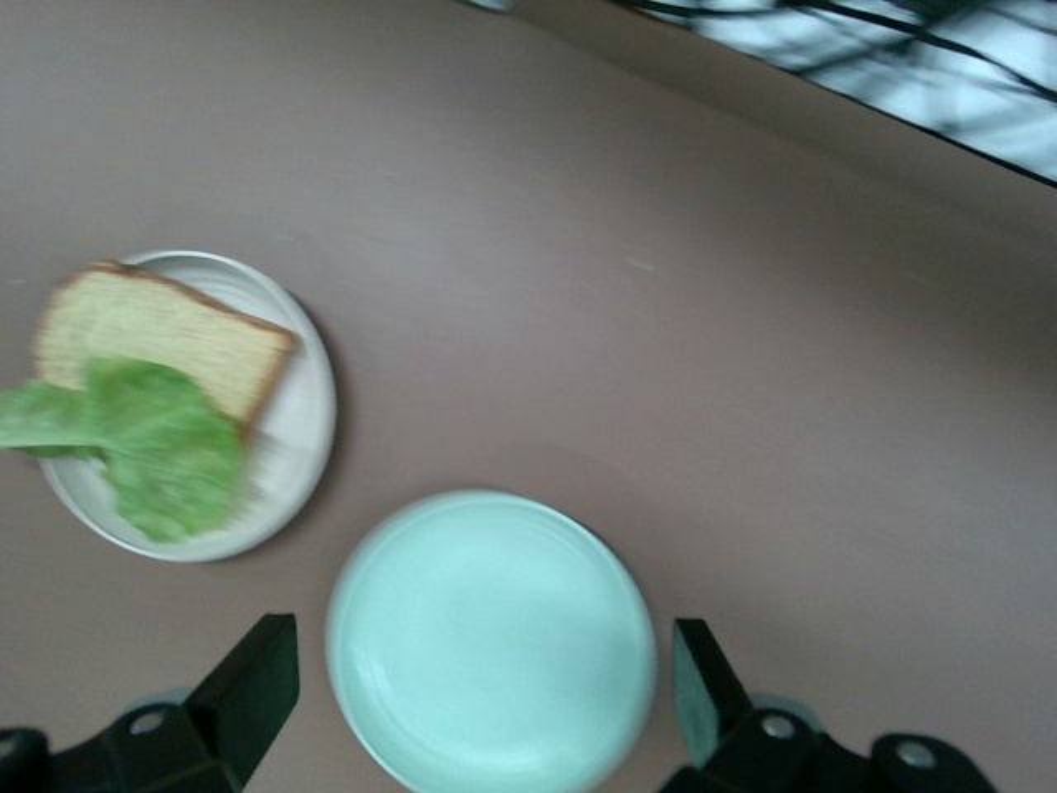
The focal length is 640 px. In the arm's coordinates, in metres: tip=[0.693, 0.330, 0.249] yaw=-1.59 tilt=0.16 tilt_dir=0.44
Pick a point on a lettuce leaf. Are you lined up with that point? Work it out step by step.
Lettuce leaf: pixel (141, 417)
Spot straight below the gripper: (538, 507)
Gap right in the picture ≈ -0.240 m
Gap up in the picture ≈ 0.058 m
Picture right, in the arm's axes = (cos(yaw), sin(yaw)) = (cos(-1.59), sin(-1.59)) = (-0.019, -1.000)
Picture up, in the arm's axes = (-sin(yaw), cos(yaw)) = (1.000, -0.019)
Move = gap right · picture right + gap up · picture up = -0.240 · (-0.019, -1.000) + 0.058 · (1.000, -0.019) = (0.063, 0.239) m
Goal = tip + move = (0.693, 0.330) + (0.063, 0.239) = (0.756, 0.569) m
Length of the move = √(0.063² + 0.239²) = 0.247 m
Lined up (within 0.02 m)? 0.247 ≥ 0.02, so no
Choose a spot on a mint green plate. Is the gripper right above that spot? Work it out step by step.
Mint green plate: pixel (492, 656)
Spot straight below the gripper: (538, 507)
Gap right in the picture ≈ -0.032 m
Gap up in the picture ≈ -0.100 m
Picture right, in the arm's axes = (cos(yaw), sin(yaw)) = (cos(-1.59), sin(-1.59)) = (-0.019, -1.000)
Picture up, in the arm's axes = (-sin(yaw), cos(yaw)) = (1.000, -0.019)
Move = gap right · picture right + gap up · picture up = -0.032 · (-0.019, -1.000) + (-0.100) · (1.000, -0.019) = (-0.099, 0.034) m
Goal = tip + move = (0.693, 0.330) + (-0.099, 0.034) = (0.594, 0.364) m
Length of the move = √((-0.099)² + 0.034²) = 0.105 m
Lined up (within 0.02 m)? 0.105 ≥ 0.02, so no
